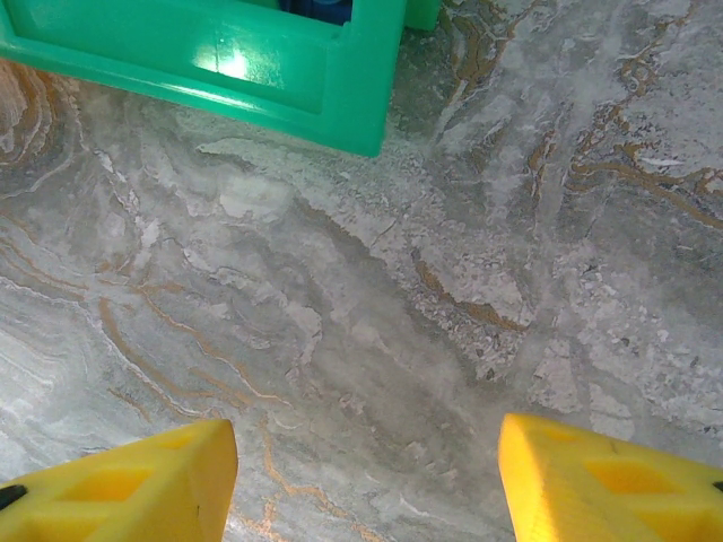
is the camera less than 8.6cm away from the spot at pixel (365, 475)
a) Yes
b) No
b
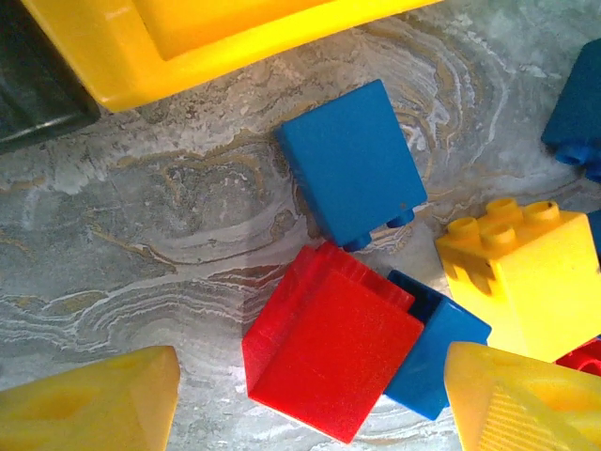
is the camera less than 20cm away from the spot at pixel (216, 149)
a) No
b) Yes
b
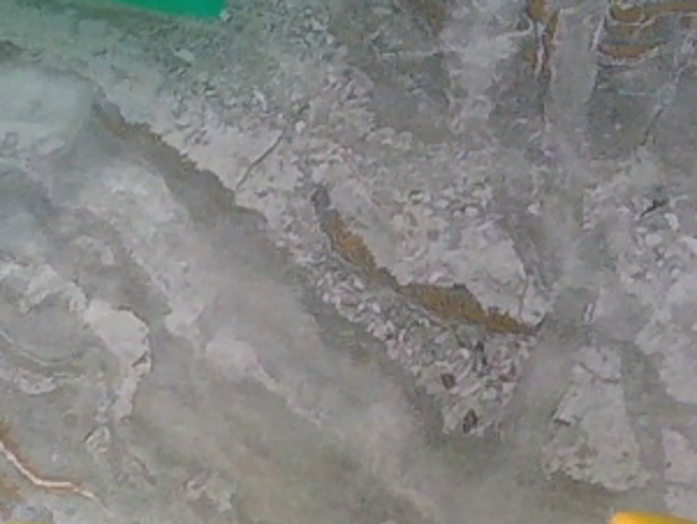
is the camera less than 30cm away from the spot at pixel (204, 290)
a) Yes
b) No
a
